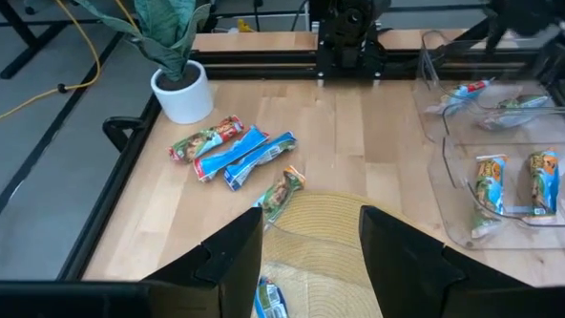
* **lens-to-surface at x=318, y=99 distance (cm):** 60
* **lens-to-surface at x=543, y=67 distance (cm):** 56
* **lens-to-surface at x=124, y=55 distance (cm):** 241
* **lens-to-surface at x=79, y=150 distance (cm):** 181
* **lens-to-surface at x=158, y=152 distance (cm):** 54
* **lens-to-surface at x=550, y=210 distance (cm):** 40
